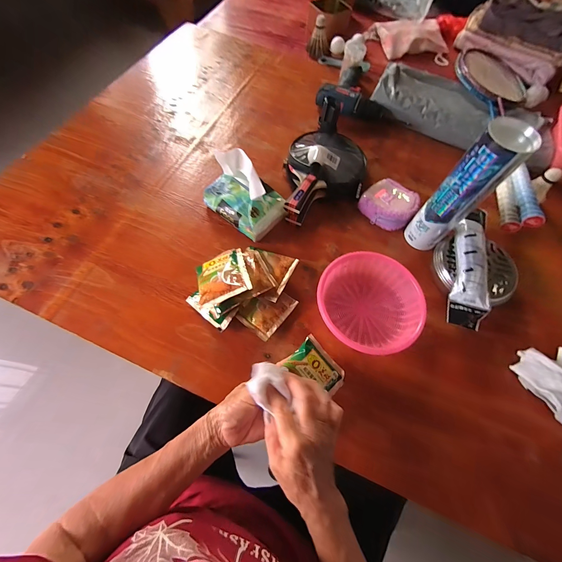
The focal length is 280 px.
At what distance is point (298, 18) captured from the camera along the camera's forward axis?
3.036 ft

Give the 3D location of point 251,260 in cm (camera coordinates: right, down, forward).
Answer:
(-5.0, -3.4, 46.8)

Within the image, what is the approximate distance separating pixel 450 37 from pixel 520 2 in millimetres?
192

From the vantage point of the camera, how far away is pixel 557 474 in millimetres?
390

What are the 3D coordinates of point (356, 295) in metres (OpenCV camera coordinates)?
(0.135, 0.025, 0.492)

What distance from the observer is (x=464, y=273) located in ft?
1.51

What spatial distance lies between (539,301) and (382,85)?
59.5cm

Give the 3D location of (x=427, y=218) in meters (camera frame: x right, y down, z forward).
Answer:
(0.261, -0.111, 0.491)

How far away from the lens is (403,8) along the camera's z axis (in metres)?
0.88

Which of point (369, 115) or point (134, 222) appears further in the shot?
point (369, 115)

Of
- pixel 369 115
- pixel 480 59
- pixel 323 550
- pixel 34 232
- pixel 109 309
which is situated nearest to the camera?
pixel 323 550

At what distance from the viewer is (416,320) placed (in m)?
0.44

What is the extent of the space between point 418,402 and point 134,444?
47.7 cm

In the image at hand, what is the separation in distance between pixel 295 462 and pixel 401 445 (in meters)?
0.20

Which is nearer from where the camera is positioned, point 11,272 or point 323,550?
point 323,550

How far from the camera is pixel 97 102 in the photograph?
0.67 m

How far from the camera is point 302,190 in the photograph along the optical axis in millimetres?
527

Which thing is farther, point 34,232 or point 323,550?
point 34,232

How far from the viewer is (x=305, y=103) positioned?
2.368 feet

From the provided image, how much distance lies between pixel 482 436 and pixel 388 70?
2.748ft

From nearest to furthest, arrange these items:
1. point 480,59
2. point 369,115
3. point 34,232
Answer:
1. point 34,232
2. point 369,115
3. point 480,59

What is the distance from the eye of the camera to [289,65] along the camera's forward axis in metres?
0.80

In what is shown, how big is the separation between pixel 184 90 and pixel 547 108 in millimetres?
1038
